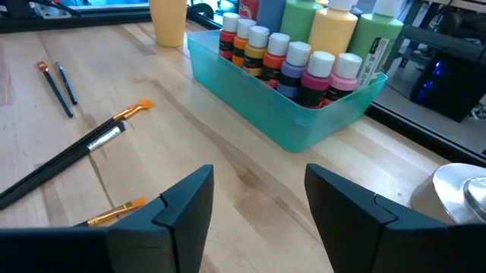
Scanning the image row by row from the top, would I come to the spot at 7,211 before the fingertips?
No
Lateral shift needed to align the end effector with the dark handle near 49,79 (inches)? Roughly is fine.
11 in to the left
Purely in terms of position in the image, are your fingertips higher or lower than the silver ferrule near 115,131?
Lower
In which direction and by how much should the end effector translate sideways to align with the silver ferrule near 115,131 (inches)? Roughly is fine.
6 in to the left
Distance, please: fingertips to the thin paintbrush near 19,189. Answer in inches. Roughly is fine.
Approximately 9 in
